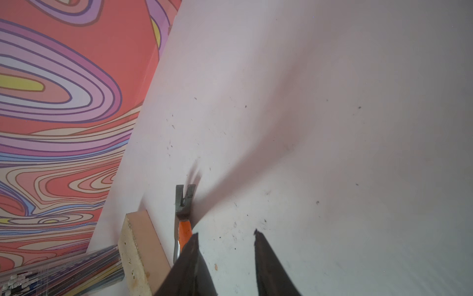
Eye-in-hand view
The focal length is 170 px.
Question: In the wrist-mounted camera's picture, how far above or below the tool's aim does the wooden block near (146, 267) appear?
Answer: down: 196mm

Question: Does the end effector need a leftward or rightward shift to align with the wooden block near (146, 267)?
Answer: left

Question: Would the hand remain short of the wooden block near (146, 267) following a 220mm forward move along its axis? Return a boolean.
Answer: false

